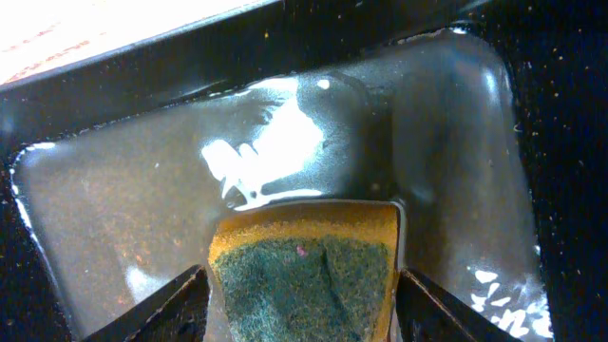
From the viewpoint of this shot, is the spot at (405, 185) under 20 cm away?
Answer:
Yes.
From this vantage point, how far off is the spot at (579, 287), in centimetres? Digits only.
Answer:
7.9
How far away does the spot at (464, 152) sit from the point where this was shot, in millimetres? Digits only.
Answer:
91
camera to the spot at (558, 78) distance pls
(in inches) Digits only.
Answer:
2.8
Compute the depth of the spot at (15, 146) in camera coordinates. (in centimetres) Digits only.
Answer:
10.5
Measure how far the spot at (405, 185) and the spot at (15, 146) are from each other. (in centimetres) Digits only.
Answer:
13.2
